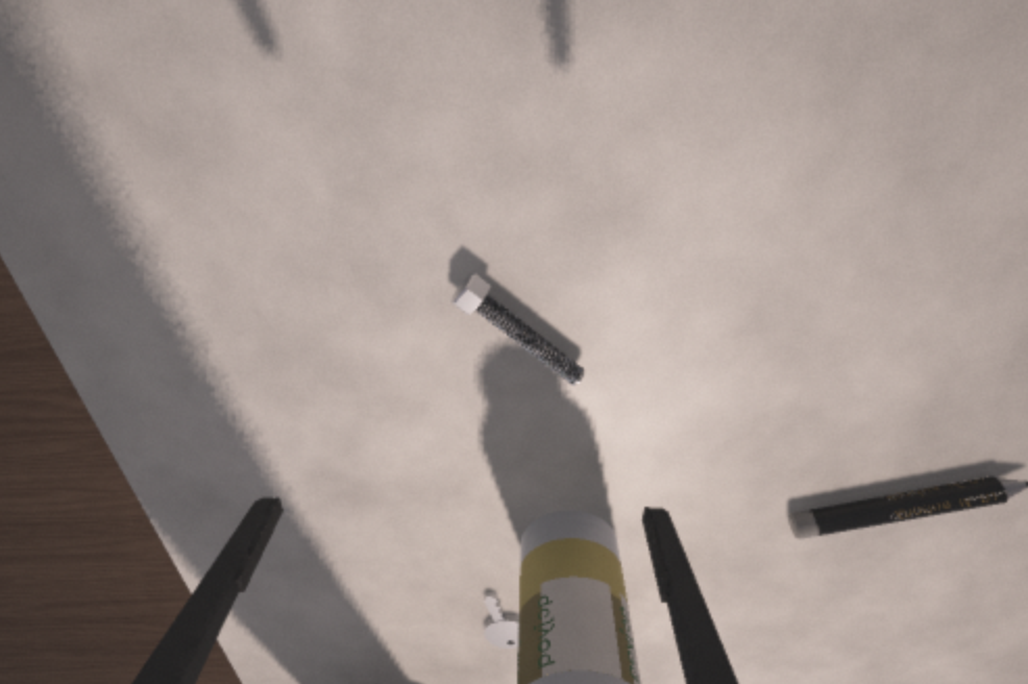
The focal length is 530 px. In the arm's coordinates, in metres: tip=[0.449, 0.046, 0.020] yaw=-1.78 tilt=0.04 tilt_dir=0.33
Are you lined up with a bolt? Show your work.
Bolt: at (514, 328)
Going straight down, the gripper lands at: (491, 319)
Error right in the picture ≈ 0.008 m
Error up in the picture ≈ -0.003 m
Picture right, in the arm's axes = (cos(yaw), sin(yaw)) = (cos(-1.78), sin(-1.78)) = (-0.208, -0.978)
Picture up, in the arm's axes = (-sin(yaw), cos(yaw)) = (0.978, -0.208)
Move = error right · picture right + error up · picture up = 0.008 · (-0.208, -0.978) + (-0.003) · (0.978, -0.208) = (-0.005, -0.007) m
Target = tip + move = (0.449, 0.046) + (-0.005, -0.007) = (0.444, 0.039) m
Distance to move = √((-0.005)² + (-0.007)²) = 0.009 m
Lined up (within 0.02 m)? 0.009 < 0.02, so yes
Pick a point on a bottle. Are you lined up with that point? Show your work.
Bottle: at (574, 605)
Going straight down, the gripper lands at: (491, 319)
Error right in the picture ≈ 0.034 m
Error up in the picture ≈ -0.102 m
Picture right, in the arm's axes = (cos(yaw), sin(yaw)) = (cos(-1.78), sin(-1.78)) = (-0.208, -0.978)
Picture up, in the arm's axes = (-sin(yaw), cos(yaw)) = (0.978, -0.208)
Move = error right · picture right + error up · picture up = 0.034 · (-0.208, -0.978) + (-0.102) · (0.978, -0.208) = (-0.107, -0.012) m
Target = tip + move = (0.449, 0.046) + (-0.107, -0.012) = (0.342, 0.034) m
Distance to move = √((-0.107)² + (-0.012)²) = 0.108 m
Lined up (within 0.02 m)? 0.108 ≥ 0.02, so no
